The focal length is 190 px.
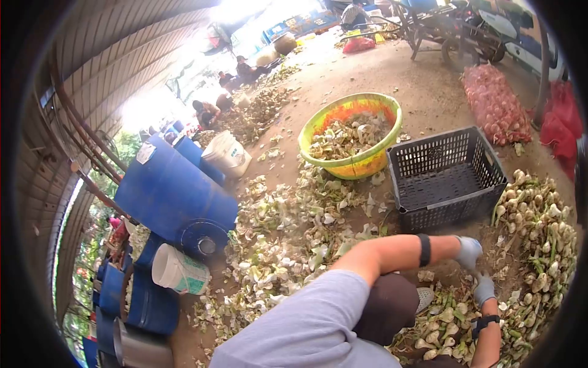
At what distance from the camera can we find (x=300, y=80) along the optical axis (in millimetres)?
2478

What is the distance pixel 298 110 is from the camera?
186.1cm

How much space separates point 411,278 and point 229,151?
150.5cm

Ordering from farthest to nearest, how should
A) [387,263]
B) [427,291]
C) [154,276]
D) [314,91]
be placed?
[314,91], [154,276], [427,291], [387,263]

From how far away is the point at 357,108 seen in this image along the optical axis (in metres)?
1.119

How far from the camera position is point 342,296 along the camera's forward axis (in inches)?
7.25

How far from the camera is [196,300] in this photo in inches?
39.79

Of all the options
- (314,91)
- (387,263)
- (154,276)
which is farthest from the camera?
(314,91)

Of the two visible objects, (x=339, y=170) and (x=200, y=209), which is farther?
(x=200, y=209)

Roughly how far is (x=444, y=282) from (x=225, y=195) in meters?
1.387

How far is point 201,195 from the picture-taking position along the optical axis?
1.034 meters

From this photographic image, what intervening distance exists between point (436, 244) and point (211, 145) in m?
1.669

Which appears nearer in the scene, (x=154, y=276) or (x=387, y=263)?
(x=387, y=263)

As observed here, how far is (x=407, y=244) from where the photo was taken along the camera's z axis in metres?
0.291

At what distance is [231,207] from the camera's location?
1.215 metres

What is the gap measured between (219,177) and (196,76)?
39.543 feet

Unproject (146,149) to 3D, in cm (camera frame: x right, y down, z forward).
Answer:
(-83.7, -17.0, 74.6)

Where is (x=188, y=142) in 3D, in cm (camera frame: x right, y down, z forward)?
(-106.1, -35.9, 149.1)

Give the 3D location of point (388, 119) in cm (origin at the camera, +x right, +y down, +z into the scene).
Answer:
(49.7, -36.1, 98.4)

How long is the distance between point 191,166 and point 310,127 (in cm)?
80.2

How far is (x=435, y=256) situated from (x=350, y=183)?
69.8 cm

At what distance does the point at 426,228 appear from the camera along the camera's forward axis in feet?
2.072
